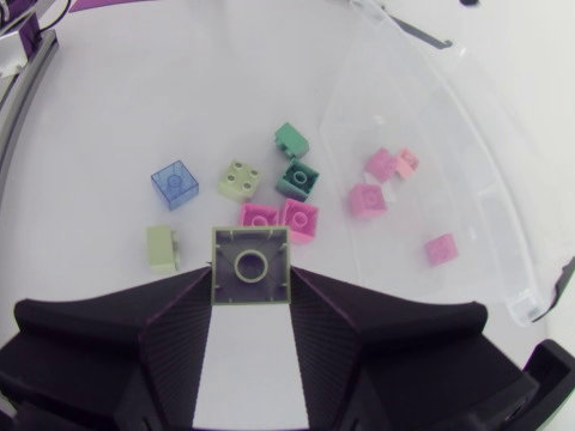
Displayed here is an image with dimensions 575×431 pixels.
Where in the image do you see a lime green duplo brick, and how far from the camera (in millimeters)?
(250, 266), 96 millimeters

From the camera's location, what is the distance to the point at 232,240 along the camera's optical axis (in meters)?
0.10

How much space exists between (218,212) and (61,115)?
0.762 ft

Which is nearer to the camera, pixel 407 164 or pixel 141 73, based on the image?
pixel 407 164

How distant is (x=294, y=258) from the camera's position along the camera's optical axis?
0.813 feet

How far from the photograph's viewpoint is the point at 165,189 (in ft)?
0.69

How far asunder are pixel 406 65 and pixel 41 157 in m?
0.35

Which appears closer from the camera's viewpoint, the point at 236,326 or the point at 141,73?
the point at 236,326

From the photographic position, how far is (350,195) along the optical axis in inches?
11.12

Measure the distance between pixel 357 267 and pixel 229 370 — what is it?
154mm

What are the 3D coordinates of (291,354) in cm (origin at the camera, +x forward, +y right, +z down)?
(20.9, 0.6, 11.8)

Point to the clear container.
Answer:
[488, 162]

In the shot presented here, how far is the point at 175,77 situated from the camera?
0.30 metres

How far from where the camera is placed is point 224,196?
0.25m

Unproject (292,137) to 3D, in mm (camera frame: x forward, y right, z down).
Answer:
(266, 6, -78)

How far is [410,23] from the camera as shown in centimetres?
21.9

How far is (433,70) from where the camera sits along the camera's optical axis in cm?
13.3

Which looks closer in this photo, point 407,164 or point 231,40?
point 407,164

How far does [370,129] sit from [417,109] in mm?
71
